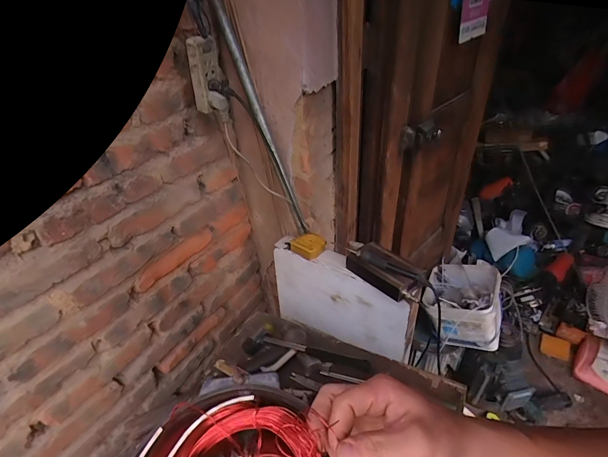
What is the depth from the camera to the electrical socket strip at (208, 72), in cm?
63.1
